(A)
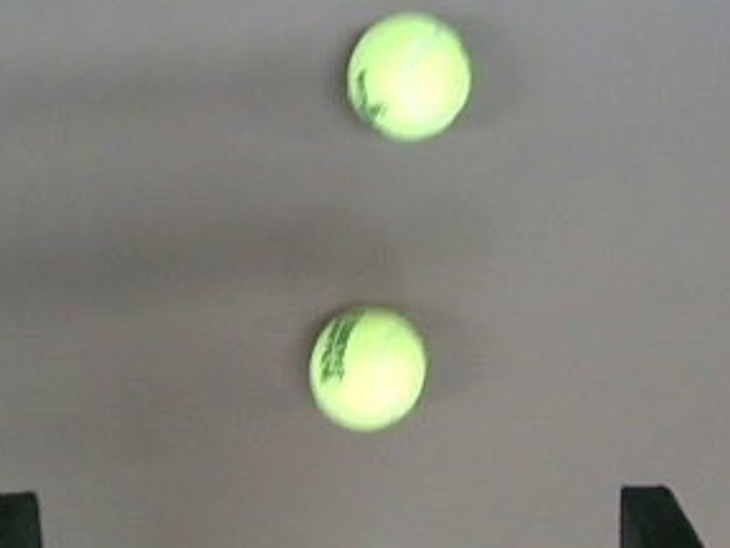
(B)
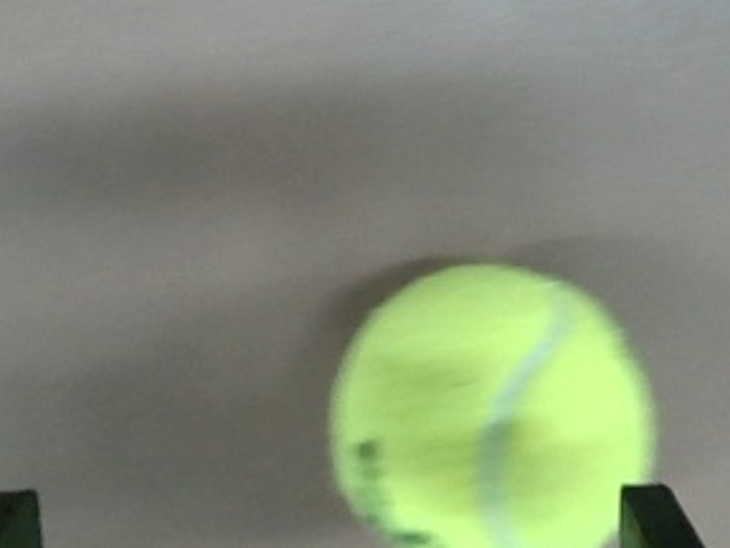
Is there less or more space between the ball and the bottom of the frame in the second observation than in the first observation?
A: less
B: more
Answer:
A
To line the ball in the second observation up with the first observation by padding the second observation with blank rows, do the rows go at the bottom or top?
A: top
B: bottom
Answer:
B
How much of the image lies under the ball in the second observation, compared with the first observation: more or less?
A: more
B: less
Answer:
B
